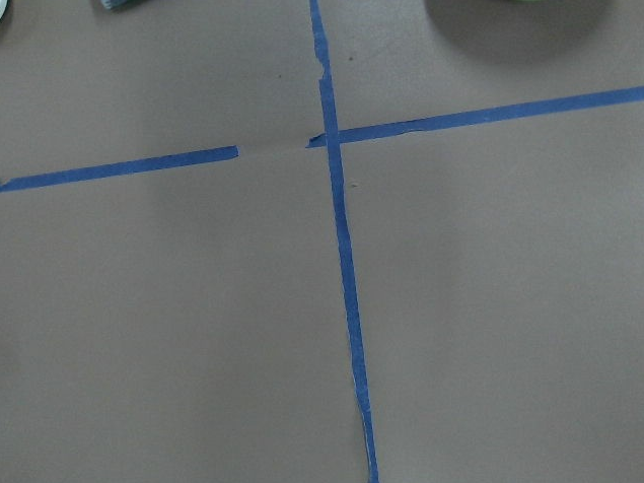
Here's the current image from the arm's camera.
1. depth from camera for the spot at pixel (548, 47)
Measure in cm. Digits only.
33.7
2. Could you tell me how far apart the spot at pixel (158, 182) and the spot at pixel (366, 15) really are? Measure in cm. Digits only.
20.1
3. What is the depth value of the spot at pixel (366, 15)? Measure in cm. Digits only.
34.9
